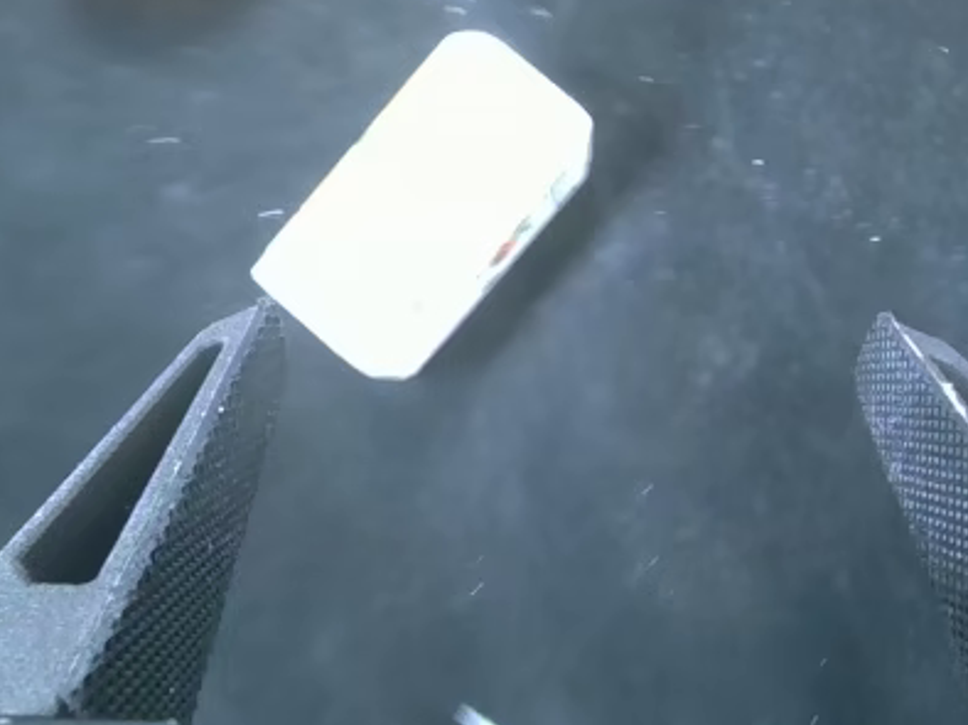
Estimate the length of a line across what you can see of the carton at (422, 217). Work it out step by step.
True size ≈ 8.2 cm
Edge pixels: (320, 337), (543, 75)
Size in pixels = √((543 − 320)² + (337 − 75)²) = 344 px
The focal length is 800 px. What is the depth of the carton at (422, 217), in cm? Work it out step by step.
Distance from the camera = focal length × true size / size in pixels = 800 × 8.2 / 344 = 19.1 cm
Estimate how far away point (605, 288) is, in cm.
22.4
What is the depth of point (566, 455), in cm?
22.3
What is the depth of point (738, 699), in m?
0.215
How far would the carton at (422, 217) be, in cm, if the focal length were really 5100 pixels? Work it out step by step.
Distance from the camera = focal length × true size / size in pixels = 5100 × 8.2 / 344 = 121.6 cm
